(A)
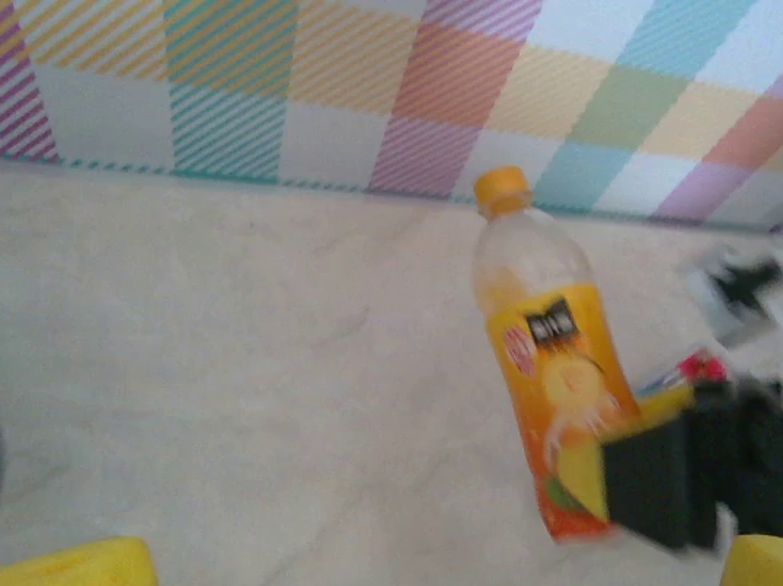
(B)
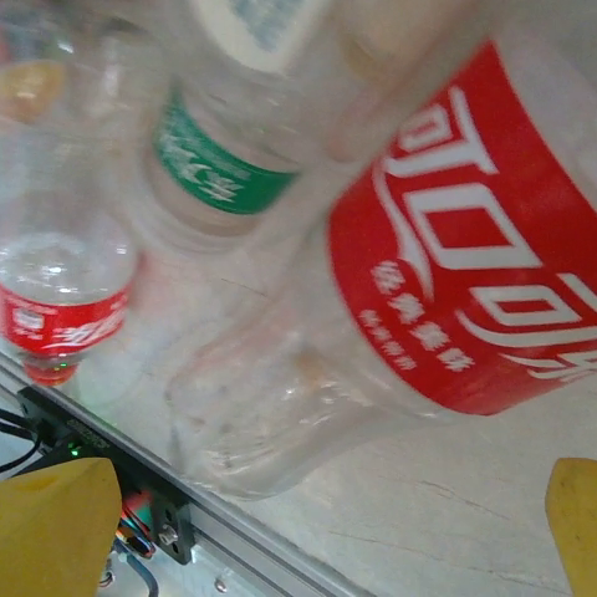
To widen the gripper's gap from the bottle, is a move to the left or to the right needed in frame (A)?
Left.
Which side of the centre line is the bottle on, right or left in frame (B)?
Right.
